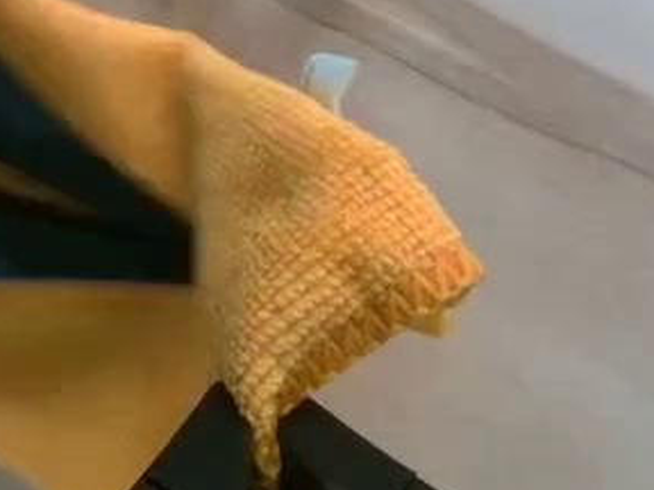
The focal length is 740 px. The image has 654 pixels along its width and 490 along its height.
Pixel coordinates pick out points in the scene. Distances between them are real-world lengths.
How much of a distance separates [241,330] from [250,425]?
1.4 cm

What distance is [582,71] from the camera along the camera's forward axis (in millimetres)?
173

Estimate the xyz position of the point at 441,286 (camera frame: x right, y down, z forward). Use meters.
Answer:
(0.014, 0.006, 0.100)

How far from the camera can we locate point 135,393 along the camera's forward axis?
0.138 metres

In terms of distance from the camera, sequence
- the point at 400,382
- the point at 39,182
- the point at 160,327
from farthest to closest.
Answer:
the point at 400,382
the point at 160,327
the point at 39,182

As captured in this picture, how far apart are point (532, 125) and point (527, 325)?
0.043 metres

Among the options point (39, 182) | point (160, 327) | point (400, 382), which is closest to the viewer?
point (39, 182)

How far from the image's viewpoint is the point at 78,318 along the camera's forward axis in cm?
13.9

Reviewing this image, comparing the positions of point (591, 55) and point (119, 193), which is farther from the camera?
point (591, 55)

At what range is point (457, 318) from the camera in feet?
0.535

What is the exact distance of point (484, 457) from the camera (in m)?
0.158

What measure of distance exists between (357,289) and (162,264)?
0.151 ft

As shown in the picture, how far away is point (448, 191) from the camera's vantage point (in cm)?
16.8

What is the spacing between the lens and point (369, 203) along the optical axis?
4.05 inches

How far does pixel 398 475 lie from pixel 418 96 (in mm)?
111

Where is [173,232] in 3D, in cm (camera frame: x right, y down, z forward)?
(-2.7, -0.2, 12.9)

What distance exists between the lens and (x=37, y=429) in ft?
0.453

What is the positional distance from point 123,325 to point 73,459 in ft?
0.093

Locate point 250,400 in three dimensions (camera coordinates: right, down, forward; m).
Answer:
(-0.010, 0.020, 0.094)

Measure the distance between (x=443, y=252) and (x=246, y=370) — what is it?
30 mm

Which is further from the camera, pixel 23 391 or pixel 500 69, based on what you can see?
pixel 500 69

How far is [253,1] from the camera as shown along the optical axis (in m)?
0.177
